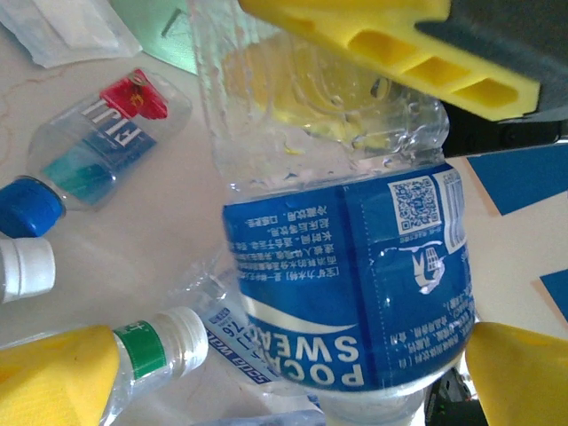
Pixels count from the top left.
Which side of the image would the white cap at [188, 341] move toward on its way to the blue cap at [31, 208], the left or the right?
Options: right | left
left
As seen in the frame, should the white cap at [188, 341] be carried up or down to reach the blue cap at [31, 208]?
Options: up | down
up
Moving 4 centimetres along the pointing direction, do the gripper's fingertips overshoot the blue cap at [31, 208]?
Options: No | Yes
No
